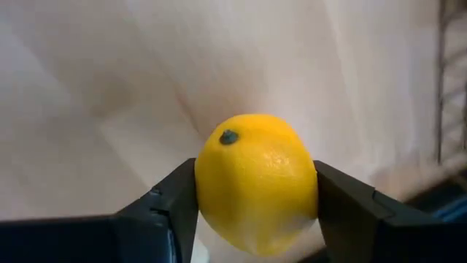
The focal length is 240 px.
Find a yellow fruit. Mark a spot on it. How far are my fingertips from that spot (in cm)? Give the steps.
Where the fingertips would meet: pixel (256, 171), depth ≈ 10.9 cm
Yellow fruit: pixel (255, 172), depth ≈ 7.8 cm
Forward = object depth - fingertip depth = 7.8 - 10.9 = -3.1 cm
Right of the fingertips ≈ -0.3 cm
Down from the fingertips ≈ -0.5 cm
Distance = sqrt(forward^2 + right^2 + down^2) = sqrt((-3.1)^2 + (-0.3)^2 + (-0.5)^2) = 3.2 cm
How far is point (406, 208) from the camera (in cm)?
6.2
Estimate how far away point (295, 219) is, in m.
0.08
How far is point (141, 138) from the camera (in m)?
0.13
